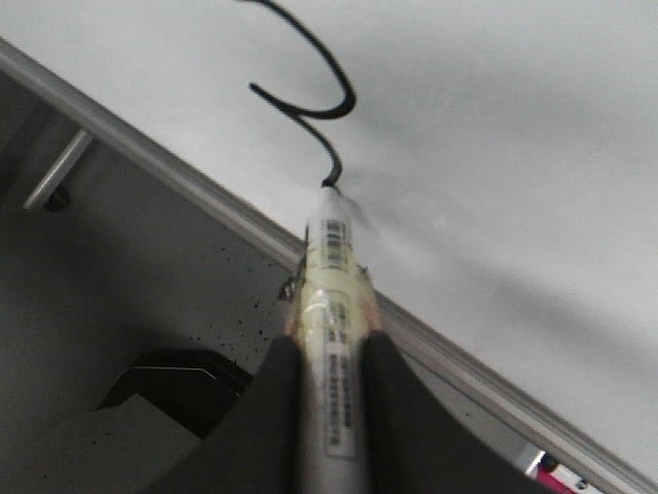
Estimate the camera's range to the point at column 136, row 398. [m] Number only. 0.892
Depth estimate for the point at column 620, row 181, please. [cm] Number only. 12.4
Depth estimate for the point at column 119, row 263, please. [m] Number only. 1.149
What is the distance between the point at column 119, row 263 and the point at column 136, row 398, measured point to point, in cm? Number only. 36.7
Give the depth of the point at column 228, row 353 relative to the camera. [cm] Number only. 109.1
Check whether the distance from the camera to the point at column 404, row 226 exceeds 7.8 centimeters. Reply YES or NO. YES
